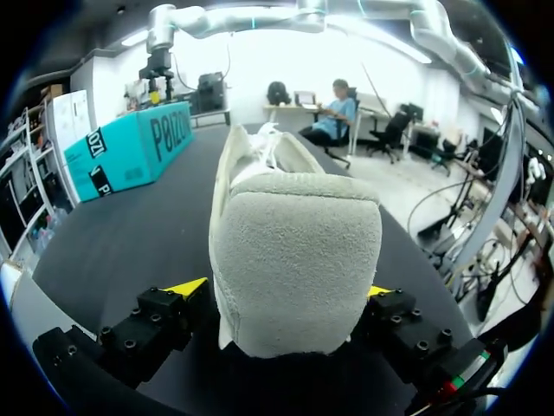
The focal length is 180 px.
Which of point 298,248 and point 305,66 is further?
point 305,66

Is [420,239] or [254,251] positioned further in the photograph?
[420,239]

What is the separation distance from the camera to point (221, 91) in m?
2.058

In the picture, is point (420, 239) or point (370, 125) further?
point (370, 125)

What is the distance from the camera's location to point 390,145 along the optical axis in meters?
2.633

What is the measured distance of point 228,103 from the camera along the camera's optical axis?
8.316 feet

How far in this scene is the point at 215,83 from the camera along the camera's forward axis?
1.965 metres

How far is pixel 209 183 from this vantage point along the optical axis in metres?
0.300

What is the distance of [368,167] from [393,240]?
2.584 meters

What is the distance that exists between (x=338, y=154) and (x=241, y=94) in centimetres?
187.6

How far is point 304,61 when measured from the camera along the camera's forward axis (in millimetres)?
2314

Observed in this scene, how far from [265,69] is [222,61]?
0.718m

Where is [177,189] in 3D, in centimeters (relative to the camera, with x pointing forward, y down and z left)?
(28.8, -4.3, 18.1)

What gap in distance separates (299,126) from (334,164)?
9.869 feet

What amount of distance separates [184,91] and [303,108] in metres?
1.769

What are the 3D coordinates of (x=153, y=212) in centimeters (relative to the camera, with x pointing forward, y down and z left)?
(23.2, -0.1, 19.0)

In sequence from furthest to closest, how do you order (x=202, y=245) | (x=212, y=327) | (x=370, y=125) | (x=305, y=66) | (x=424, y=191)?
(x=370, y=125)
(x=305, y=66)
(x=424, y=191)
(x=202, y=245)
(x=212, y=327)

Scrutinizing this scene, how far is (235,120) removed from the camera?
2.737m

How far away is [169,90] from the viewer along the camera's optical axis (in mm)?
427

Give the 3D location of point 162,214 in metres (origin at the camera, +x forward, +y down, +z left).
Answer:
(0.229, 0.002, 0.170)

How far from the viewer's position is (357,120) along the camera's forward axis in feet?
8.502

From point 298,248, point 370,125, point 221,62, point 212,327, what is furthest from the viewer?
point 370,125

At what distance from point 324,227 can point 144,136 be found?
0.389m
